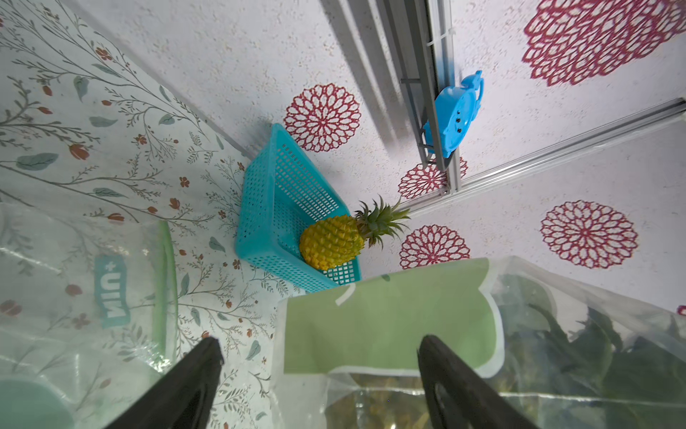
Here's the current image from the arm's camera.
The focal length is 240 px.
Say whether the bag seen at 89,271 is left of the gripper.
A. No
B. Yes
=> B.
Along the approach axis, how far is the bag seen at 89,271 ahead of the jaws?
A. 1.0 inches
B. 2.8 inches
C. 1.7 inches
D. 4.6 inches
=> D.
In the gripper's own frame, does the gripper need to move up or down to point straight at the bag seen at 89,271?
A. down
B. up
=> A.
